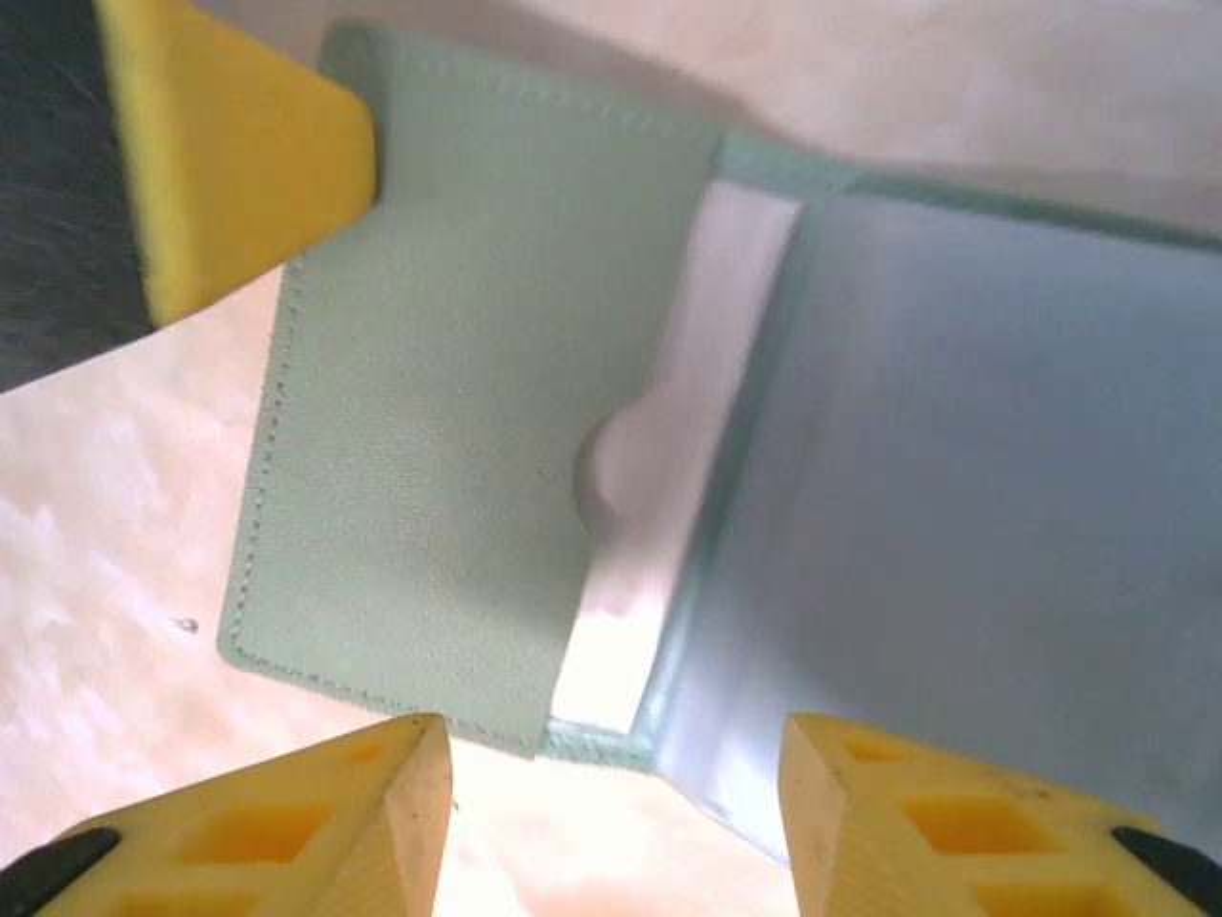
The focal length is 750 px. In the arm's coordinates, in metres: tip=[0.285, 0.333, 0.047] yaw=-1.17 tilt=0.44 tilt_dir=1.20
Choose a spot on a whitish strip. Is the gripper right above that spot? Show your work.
Whitish strip: at (669, 459)
Going straight down, the gripper lands at: (683, 645)
Error right in the picture ≈ -0.003 m
Error up in the picture ≈ 0.032 m
Picture right, in the arm's axes = (cos(yaw), sin(yaw)) = (cos(-1.17), sin(-1.17)) = (0.390, -0.921)
Picture up, in the arm's axes = (-sin(yaw), cos(yaw)) = (0.921, 0.390)
Move = error right × picture right + error up × picture up = -0.003 × (0.390, -0.921) + 0.032 × (0.921, 0.390) = (0.028, 0.015) m
New position = tip + move = (0.285, 0.333) + (0.028, 0.015) = (0.313, 0.348) m
Length of the move = √(0.028² + 0.015²) = 0.032 m
Lined up (within 0.02 m)? 0.032 ≥ 0.02, so no
